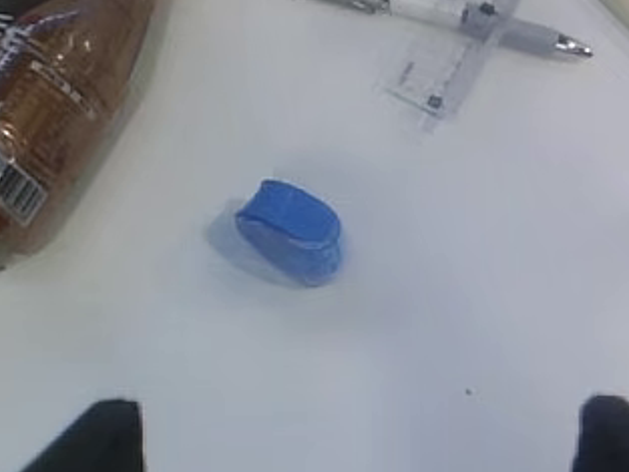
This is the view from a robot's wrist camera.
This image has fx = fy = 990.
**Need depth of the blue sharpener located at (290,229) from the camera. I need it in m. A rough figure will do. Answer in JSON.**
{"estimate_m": 0.33}

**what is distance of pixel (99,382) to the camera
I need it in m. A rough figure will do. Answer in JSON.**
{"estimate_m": 0.35}

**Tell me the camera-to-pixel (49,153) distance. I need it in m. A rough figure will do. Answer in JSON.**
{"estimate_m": 0.33}

